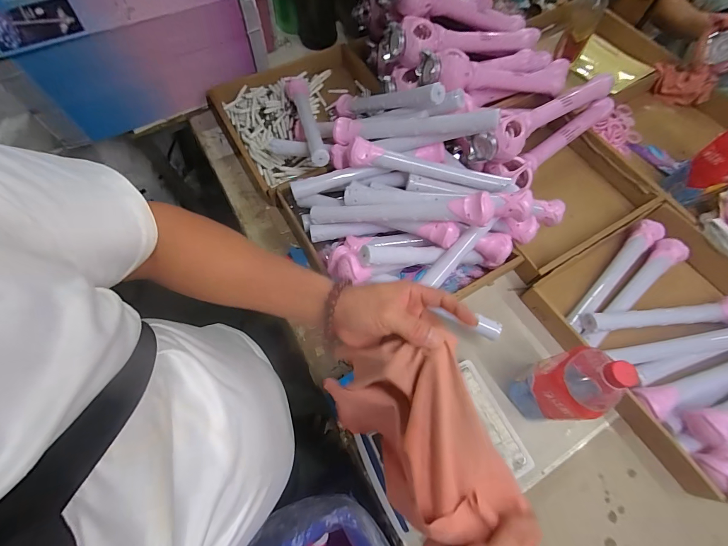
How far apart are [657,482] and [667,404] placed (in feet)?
0.405

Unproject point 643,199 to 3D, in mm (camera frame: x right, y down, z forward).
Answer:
(603, -160, 711)

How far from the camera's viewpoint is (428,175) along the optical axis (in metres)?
0.619

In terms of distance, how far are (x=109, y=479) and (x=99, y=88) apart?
0.811 meters

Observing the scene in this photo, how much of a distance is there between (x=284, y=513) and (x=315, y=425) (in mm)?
790

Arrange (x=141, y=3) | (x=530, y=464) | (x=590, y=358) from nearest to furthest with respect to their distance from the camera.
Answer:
1. (x=590, y=358)
2. (x=530, y=464)
3. (x=141, y=3)

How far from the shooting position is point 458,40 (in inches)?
28.52

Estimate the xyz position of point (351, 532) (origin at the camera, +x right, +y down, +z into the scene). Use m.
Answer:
(-0.016, 0.326, 0.414)

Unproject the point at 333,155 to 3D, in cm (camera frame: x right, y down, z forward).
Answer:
(-6.0, -22.9, 64.6)

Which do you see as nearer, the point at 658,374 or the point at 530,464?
the point at 530,464

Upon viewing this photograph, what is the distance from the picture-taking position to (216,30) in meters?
0.729

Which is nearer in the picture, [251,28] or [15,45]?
[15,45]

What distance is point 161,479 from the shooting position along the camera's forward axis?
0.218 metres

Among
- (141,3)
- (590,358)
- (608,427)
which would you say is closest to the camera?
(590,358)

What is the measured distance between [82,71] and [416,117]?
658 mm

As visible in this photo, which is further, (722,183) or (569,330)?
(722,183)

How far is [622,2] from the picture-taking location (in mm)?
1922

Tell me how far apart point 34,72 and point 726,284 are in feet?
4.491

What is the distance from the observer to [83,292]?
199mm

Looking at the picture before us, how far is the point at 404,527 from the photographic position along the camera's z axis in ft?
1.542

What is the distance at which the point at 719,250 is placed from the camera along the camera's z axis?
0.639 metres

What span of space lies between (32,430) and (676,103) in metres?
1.334

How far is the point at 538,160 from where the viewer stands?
72.0cm
